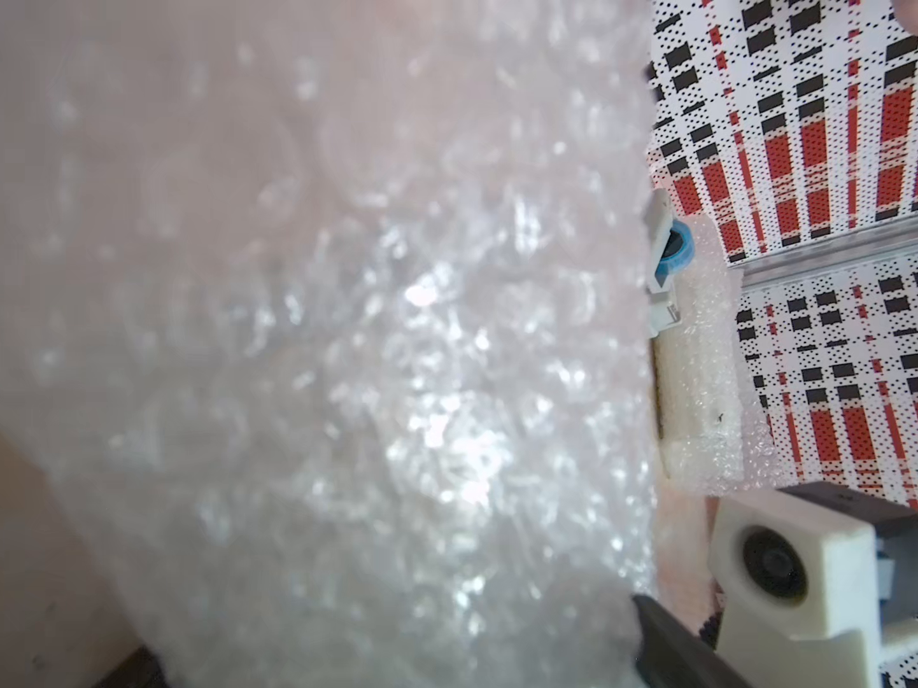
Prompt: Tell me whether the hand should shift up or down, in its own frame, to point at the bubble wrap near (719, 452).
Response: down

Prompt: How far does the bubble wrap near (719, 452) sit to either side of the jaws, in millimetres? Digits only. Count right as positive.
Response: 277

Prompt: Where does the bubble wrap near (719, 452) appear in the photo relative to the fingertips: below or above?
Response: above

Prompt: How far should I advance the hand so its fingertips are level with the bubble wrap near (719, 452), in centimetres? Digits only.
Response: 26.0

